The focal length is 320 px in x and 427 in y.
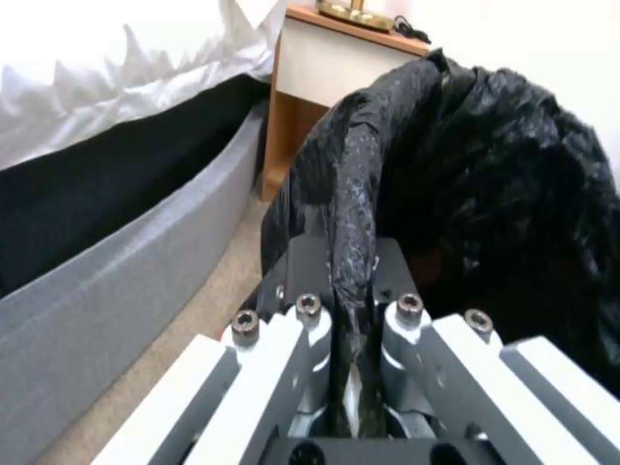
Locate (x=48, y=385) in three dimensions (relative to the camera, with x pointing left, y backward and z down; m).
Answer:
(0.350, -0.419, 0.154)

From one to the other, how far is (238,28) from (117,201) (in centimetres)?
34.2

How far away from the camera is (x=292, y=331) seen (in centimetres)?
7.5

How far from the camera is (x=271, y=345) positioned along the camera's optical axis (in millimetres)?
72

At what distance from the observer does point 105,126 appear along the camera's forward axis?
0.420 m

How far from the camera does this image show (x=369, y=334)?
0.085m

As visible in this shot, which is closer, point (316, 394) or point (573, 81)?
point (316, 394)

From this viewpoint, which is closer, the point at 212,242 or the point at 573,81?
the point at 212,242

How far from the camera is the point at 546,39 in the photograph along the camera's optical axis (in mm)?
983

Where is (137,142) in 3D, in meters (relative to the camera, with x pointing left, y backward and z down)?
(0.280, -0.510, -0.110)

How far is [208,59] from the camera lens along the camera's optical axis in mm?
595

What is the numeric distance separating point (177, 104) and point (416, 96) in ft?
1.694

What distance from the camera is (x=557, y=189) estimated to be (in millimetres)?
187

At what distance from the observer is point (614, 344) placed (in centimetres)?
17.8

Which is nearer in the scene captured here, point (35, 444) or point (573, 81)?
point (35, 444)

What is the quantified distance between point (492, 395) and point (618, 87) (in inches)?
53.62

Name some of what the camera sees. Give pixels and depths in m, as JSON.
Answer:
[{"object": "trash bin", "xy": [491, 181], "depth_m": 0.194}]

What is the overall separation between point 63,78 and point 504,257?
424 millimetres
